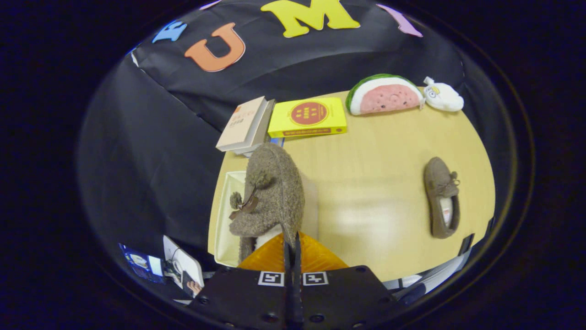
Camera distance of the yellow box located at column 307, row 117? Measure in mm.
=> 473 millimeters
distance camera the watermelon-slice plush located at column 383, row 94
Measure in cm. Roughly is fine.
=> 36 centimeters
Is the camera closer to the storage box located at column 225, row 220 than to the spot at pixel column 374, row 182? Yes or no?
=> yes
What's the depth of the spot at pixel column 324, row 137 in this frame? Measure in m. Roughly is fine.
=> 0.48 meters
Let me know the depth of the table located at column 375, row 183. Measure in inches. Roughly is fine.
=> 14 inches
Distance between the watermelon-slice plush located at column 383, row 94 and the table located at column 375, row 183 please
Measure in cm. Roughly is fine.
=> 33 centimeters
